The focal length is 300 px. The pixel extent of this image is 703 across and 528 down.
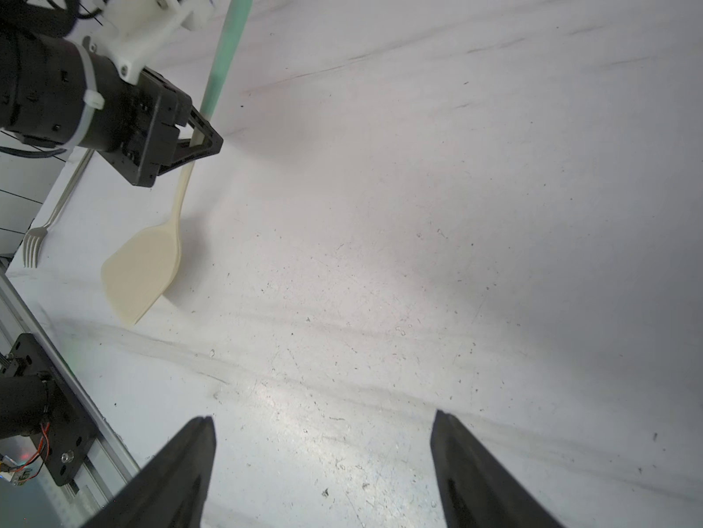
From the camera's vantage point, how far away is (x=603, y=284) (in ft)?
0.744

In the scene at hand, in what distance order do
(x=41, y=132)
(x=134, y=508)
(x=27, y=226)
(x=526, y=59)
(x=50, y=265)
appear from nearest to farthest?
(x=134, y=508)
(x=41, y=132)
(x=526, y=59)
(x=50, y=265)
(x=27, y=226)

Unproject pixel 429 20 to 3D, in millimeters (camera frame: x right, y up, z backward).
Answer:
(76, 226, -305)

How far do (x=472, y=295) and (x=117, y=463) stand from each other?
398mm

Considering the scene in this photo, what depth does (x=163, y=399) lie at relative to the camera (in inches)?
11.68

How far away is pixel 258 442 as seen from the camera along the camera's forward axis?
263 mm

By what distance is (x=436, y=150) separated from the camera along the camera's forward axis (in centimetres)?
27.7

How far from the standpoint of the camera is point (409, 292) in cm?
25.7

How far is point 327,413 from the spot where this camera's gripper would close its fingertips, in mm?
174

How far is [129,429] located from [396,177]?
1.235 ft

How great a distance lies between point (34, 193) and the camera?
0.457 meters

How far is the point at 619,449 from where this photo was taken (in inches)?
8.14

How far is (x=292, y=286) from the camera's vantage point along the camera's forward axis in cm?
28.6

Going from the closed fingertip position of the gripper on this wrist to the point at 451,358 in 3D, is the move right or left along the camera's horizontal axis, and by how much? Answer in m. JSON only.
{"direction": "right", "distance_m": 0.086}

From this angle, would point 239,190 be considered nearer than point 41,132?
No

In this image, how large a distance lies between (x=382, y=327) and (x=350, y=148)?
0.548ft

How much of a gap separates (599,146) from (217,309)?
0.359 metres

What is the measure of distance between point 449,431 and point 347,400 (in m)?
0.173

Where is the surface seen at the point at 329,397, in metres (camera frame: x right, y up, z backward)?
(-0.021, -0.108, -0.256)

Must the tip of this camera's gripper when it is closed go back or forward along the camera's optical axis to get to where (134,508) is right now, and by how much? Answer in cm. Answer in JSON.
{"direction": "back", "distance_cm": 3.8}

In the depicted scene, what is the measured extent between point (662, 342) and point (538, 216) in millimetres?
104

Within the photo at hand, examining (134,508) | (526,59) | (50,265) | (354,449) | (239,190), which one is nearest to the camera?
(134,508)

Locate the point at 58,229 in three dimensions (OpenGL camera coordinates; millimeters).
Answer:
(-444, 49, -399)

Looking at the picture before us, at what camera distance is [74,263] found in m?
0.375

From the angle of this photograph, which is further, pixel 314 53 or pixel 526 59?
pixel 314 53

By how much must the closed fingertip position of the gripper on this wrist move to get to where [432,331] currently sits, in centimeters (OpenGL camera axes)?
(7.3, -0.1, -15.2)

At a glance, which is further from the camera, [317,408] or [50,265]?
[50,265]
